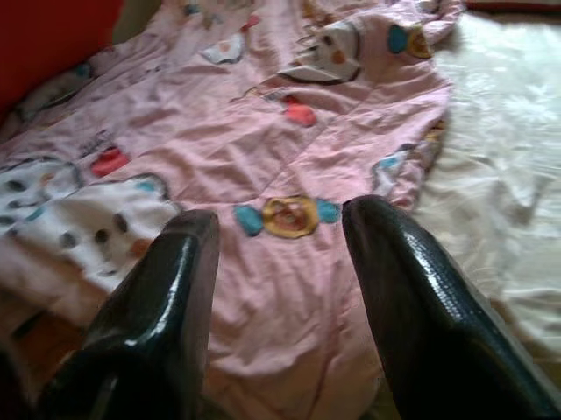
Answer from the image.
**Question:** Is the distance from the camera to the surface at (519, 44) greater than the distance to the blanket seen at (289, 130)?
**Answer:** yes

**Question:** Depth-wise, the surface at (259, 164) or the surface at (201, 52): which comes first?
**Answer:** the surface at (259, 164)

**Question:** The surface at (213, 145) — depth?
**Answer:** 47.5 centimeters

